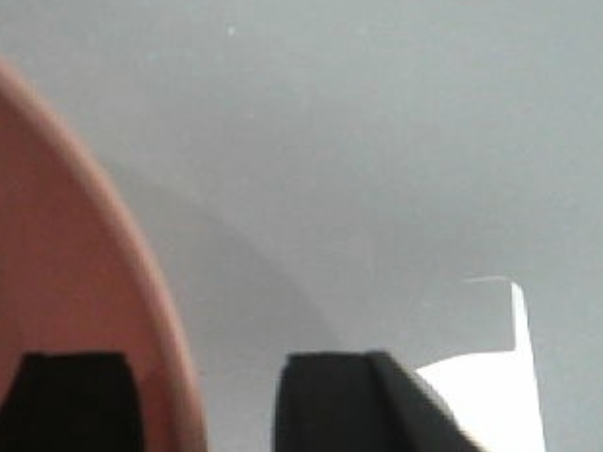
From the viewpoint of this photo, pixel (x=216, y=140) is 16.9 centimetres away.
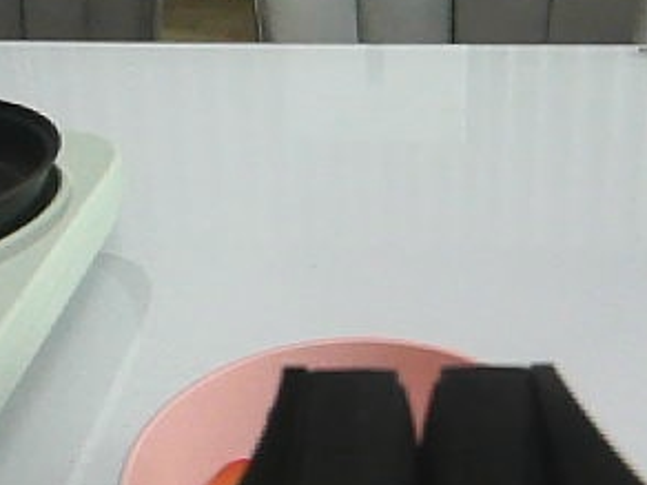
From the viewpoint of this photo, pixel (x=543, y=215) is 61.8 centimetres away.
